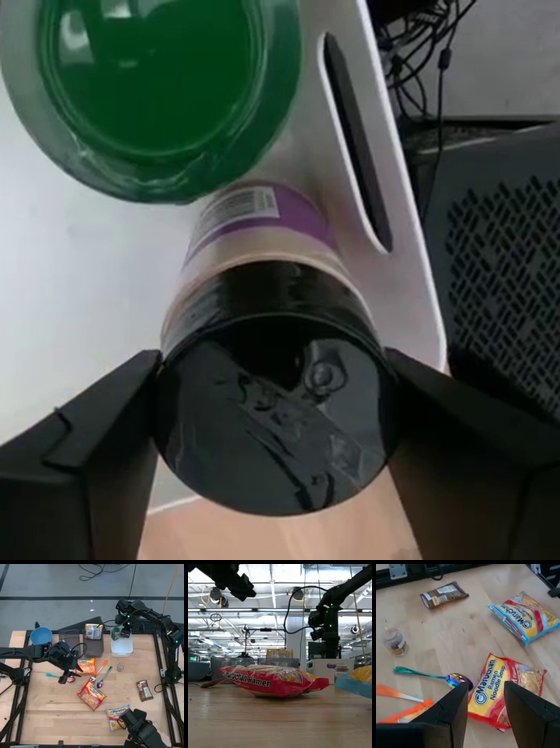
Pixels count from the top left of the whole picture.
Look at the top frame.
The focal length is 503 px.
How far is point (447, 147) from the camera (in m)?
0.46
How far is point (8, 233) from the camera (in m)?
0.18
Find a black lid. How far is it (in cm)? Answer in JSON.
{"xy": [277, 412], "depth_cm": 8.4}
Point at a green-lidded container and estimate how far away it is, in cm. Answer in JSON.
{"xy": [151, 78], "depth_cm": 6.7}
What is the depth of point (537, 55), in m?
0.97
